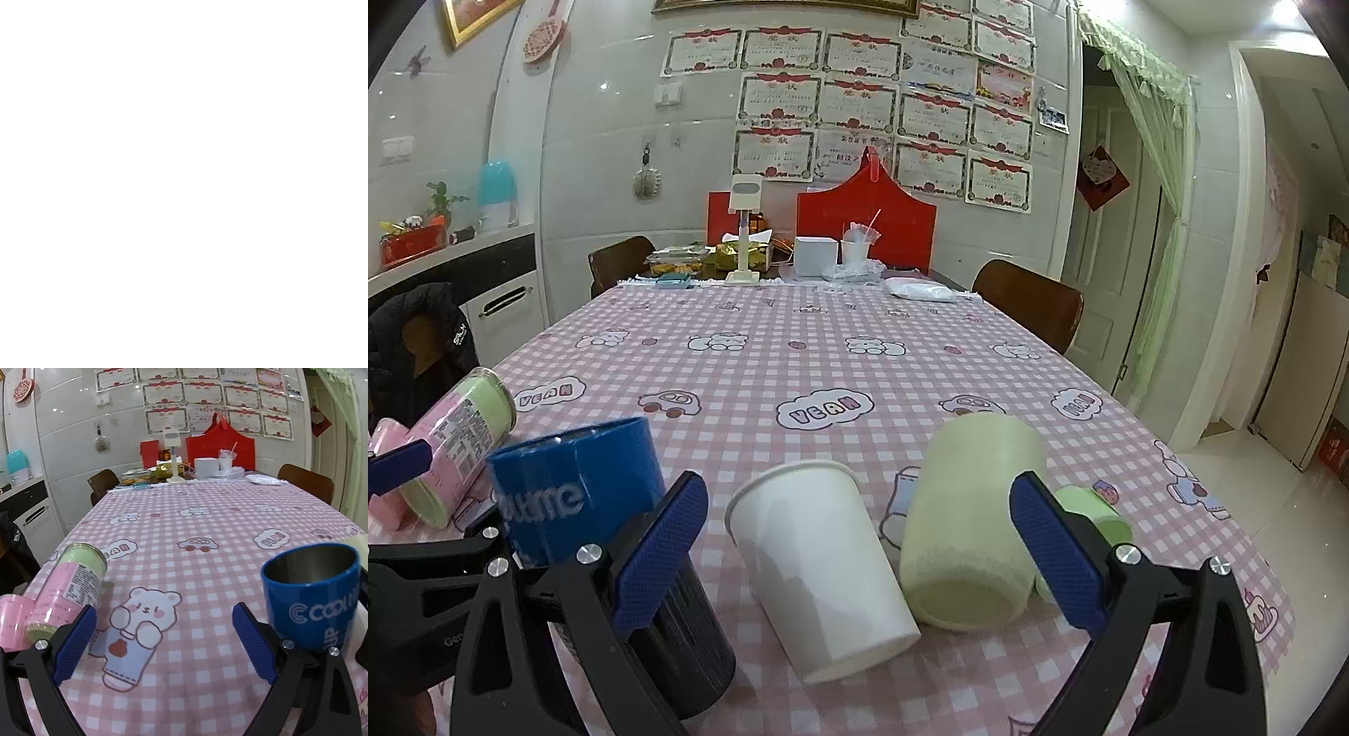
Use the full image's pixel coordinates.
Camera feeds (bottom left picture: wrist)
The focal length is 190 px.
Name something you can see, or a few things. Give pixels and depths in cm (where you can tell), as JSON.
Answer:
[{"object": "pink checked tablecloth", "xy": [192, 522], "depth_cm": 39.6}, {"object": "blue steel-lined cup", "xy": [312, 598]}, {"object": "pink cup", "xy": [11, 624], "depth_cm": 10.9}]

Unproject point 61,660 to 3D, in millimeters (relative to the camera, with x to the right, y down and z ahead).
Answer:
(-52, 48, 57)

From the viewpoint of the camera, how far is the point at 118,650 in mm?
158

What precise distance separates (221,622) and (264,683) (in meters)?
0.083

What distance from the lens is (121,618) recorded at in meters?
0.193

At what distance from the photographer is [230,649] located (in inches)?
6.22

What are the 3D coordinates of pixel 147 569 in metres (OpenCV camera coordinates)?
(-0.053, 0.025, 0.268)

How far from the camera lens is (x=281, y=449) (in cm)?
112.0

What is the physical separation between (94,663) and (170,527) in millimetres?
293

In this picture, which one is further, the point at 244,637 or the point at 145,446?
the point at 145,446

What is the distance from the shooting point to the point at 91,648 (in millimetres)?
156

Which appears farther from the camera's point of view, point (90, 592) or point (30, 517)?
point (30, 517)

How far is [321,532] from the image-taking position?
0.344 m

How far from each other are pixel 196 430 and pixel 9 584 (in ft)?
4.696

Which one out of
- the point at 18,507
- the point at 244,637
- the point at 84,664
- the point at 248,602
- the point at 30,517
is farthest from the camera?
the point at 30,517

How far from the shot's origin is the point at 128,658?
0.494 ft

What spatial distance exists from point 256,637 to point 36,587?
1.025ft

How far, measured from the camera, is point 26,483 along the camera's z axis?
84.0cm
